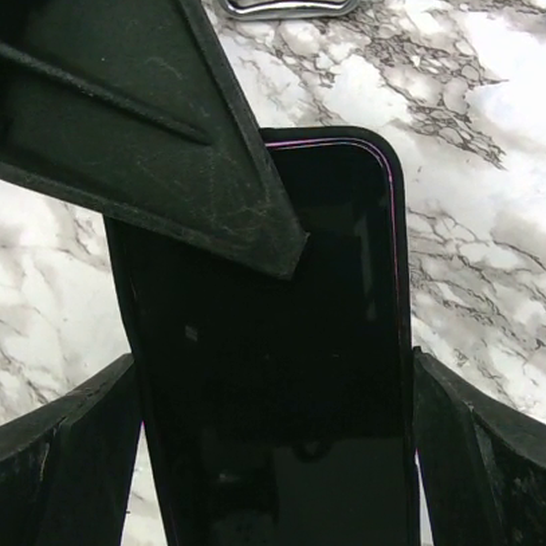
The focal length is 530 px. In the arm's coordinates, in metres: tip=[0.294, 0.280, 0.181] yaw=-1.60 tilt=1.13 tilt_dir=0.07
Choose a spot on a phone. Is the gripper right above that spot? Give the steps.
Phone: at (275, 381)
Spot straight below the gripper: (279, 366)
Gap right in the image ≈ 0.000 m
Gap up in the image ≈ -0.004 m
Image right, in the arm's axes = (cos(yaw), sin(yaw)) = (cos(-1.60), sin(-1.60)) = (-0.029, -1.000)
Image up, in the arm's axes = (-sin(yaw), cos(yaw)) = (1.000, -0.029)
Move = gap right × image right + gap up × image up = 0.000 × (-0.029, -1.000) + (-0.004) × (1.000, -0.029) = (-0.004, 0.000) m
Target = tip + move = (0.294, 0.280) + (-0.004, 0.000) = (0.290, 0.280) m
Distance to move = √((-0.004)² + 0.000²) = 0.004 m
Lined up (within 0.02 m)? 0.004 < 0.02, so yes
